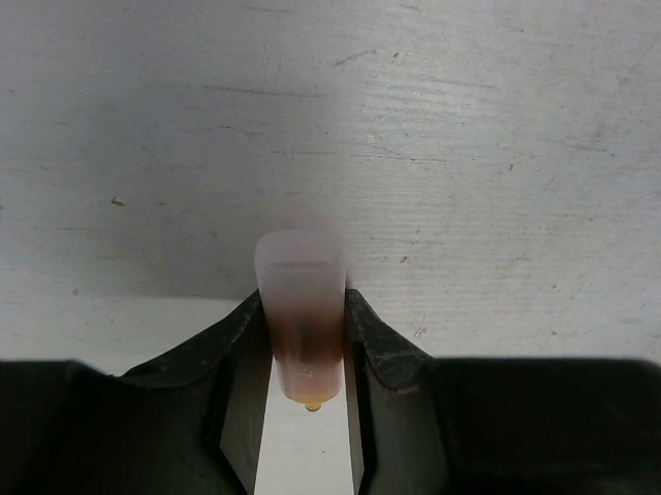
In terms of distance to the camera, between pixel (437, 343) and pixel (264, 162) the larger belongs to pixel (437, 343).
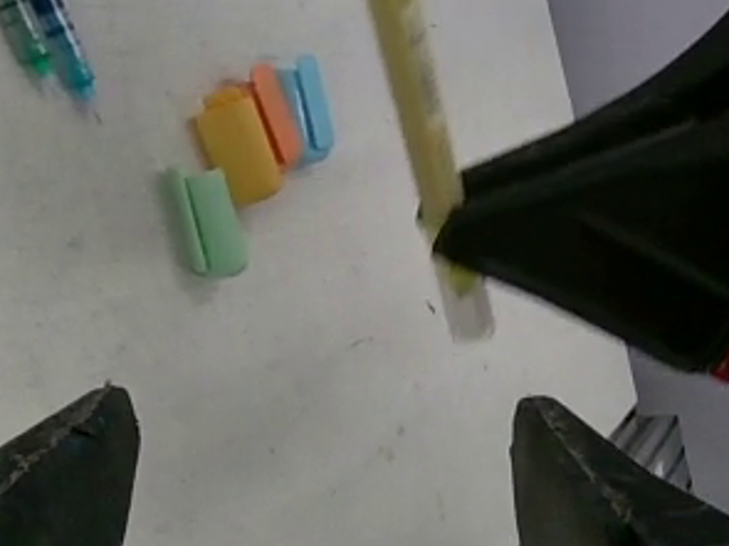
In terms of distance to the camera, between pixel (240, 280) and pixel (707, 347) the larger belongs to pixel (240, 280).
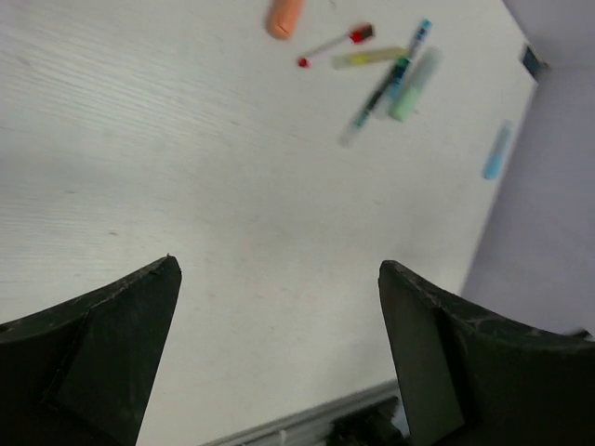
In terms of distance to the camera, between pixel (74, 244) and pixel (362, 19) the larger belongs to pixel (362, 19).
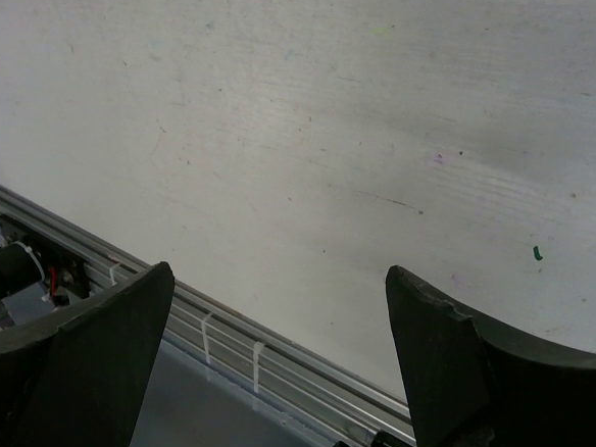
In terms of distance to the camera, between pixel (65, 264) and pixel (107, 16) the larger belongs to pixel (65, 264).
